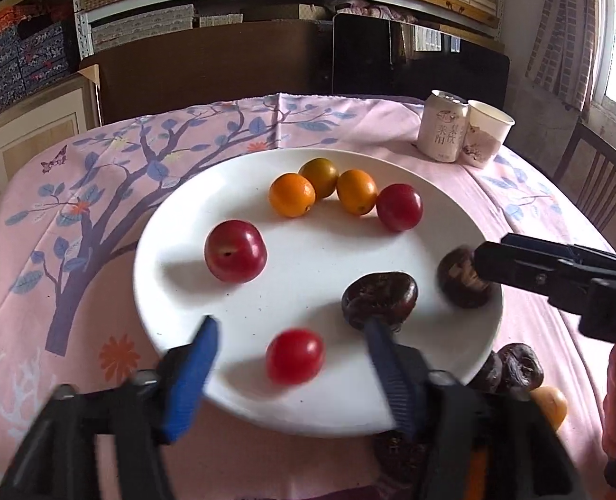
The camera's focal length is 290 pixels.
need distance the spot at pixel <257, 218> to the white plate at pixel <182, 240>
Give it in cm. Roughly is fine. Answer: Around 7cm.
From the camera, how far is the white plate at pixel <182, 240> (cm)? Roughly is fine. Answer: Around 20cm.
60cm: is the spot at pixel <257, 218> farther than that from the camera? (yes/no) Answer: no
